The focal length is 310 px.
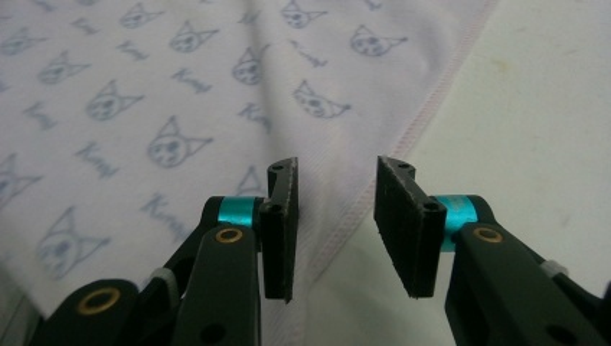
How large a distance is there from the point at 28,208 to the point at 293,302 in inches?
4.48

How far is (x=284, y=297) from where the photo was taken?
7.7 centimetres

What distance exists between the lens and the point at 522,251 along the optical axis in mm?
63

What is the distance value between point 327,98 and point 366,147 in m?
0.034

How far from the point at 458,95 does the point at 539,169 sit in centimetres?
4.8

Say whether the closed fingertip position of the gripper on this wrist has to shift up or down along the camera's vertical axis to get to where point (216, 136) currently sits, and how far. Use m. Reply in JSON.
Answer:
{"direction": "up", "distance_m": 0.023}

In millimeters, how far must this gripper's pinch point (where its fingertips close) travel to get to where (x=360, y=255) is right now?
25

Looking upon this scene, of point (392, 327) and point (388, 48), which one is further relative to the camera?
point (388, 48)

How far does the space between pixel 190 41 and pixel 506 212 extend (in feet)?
0.600

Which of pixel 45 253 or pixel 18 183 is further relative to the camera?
pixel 18 183

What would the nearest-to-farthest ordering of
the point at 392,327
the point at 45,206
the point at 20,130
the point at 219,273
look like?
the point at 219,273 → the point at 392,327 → the point at 45,206 → the point at 20,130

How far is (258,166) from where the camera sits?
0.128m

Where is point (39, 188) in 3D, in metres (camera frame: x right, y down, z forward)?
(-0.112, 0.007, 0.131)

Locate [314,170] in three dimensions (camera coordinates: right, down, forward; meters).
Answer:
(0.004, -0.001, 0.127)

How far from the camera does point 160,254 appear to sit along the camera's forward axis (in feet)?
0.345

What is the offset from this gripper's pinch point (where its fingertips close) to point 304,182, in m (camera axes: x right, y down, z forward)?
(-0.009, -0.003, 0.007)

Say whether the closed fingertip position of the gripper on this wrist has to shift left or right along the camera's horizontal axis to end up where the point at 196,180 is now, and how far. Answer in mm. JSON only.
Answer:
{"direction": "left", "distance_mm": 53}

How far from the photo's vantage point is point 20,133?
0.161 m

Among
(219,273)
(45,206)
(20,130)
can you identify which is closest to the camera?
(219,273)

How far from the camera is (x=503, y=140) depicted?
0.441ft

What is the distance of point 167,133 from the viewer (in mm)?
151

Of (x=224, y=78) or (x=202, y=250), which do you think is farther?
(x=224, y=78)

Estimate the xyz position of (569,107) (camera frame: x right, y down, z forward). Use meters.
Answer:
(0.120, -0.029, 0.140)

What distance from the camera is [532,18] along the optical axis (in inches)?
6.88

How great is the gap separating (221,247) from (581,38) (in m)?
0.208

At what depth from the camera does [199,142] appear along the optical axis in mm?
144
